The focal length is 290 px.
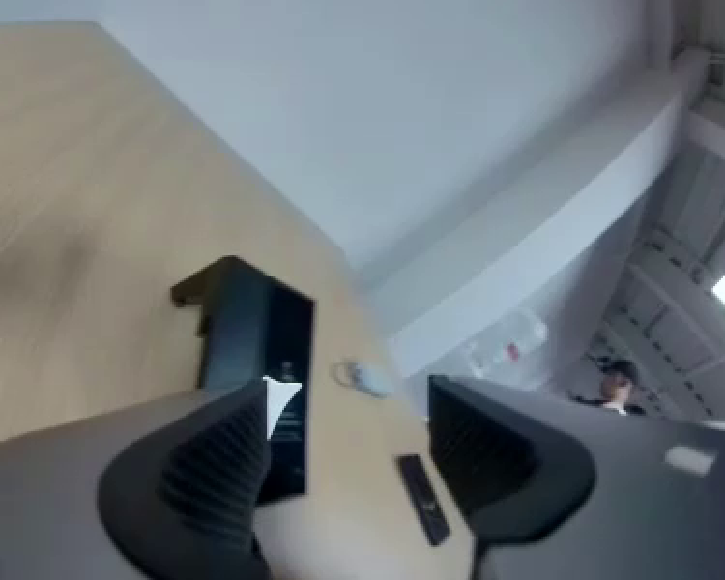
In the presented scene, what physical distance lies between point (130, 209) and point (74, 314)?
15.4cm

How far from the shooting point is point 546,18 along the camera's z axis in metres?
0.634

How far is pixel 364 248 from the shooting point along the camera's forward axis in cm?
111.8

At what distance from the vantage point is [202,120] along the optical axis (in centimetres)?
57.3

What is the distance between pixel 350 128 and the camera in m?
0.743

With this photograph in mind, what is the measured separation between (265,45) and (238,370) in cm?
71.0

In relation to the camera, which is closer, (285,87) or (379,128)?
(285,87)

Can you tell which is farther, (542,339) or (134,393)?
(542,339)

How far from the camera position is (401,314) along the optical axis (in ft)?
3.846

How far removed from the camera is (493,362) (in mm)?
1657

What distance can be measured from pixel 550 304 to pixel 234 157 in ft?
8.779

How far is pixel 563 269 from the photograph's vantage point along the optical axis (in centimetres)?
202.5

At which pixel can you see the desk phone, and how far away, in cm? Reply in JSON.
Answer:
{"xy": [263, 341], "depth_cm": 21.5}

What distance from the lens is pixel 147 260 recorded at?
0.824ft

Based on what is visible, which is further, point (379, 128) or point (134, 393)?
point (379, 128)

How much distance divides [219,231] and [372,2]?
2.170 feet

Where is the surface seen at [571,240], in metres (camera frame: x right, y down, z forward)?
(0.963, -0.197, 1.186)

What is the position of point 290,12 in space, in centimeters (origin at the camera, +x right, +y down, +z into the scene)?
(-15.5, -62.6, 47.0)
